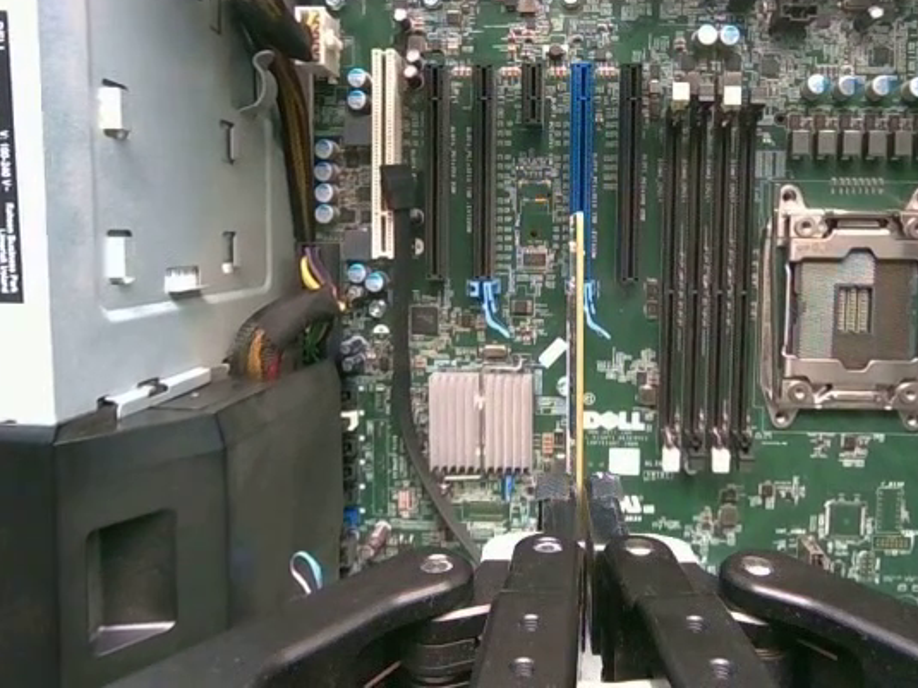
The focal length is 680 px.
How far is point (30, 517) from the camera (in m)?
0.154
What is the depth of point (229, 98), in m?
0.236
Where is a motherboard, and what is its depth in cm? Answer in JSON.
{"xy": [697, 258], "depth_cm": 28.8}
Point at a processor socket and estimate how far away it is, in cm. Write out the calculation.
Location: (853, 285)
Edge pixels: (851, 409), (855, 212)
Size in the image = sqrt((855 - 851)**2 + (409 - 212)**2) = 197 px
Physical size ~ 8.4 cm
Distance = focal length * physical size / size in the image = 680 * 8.4 / 197 = 29.0 cm
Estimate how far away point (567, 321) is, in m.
0.294
